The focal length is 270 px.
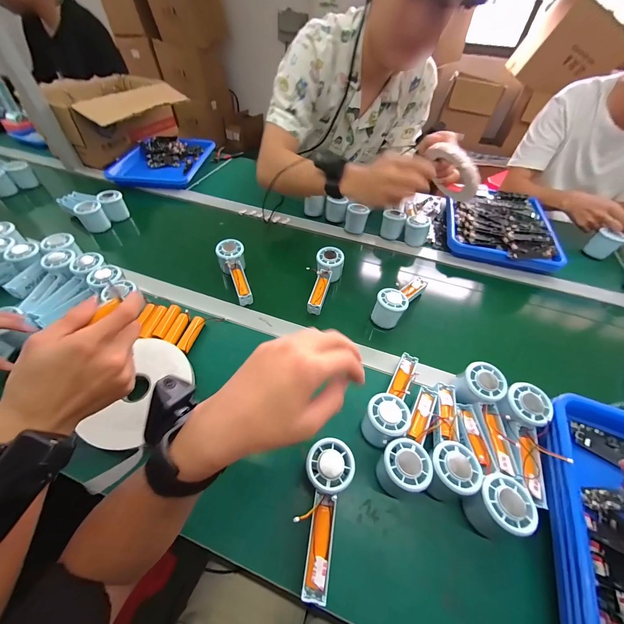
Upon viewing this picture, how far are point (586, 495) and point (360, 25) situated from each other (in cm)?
93.4

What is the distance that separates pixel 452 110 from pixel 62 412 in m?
2.820

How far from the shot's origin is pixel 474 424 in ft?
1.260

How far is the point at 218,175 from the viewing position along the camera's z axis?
3.070 ft

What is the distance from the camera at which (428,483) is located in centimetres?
31.5

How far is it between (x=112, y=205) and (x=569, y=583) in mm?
1039

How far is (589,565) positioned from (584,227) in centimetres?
75.5

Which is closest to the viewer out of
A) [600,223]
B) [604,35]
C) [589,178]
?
[600,223]

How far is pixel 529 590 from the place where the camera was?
0.988ft

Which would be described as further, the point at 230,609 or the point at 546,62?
the point at 546,62

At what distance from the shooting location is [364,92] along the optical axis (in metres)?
0.685

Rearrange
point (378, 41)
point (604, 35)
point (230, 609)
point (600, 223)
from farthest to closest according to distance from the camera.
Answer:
point (604, 35) → point (600, 223) → point (378, 41) → point (230, 609)

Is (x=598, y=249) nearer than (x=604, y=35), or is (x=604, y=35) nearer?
(x=598, y=249)

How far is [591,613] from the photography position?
257 millimetres

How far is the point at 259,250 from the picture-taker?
32.20 inches

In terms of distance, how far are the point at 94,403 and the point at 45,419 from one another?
0.109 feet

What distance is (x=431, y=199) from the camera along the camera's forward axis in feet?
2.690

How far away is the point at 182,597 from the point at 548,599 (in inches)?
19.98

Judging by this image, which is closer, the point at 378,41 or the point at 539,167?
the point at 378,41

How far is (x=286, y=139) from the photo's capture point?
0.619 m

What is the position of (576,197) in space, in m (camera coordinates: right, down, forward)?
(0.697, -0.302, 0.706)

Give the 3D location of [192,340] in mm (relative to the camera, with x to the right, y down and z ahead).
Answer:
(-211, 51, 474)

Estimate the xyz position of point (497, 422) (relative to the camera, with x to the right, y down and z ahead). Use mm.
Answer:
(268, 161, 388)
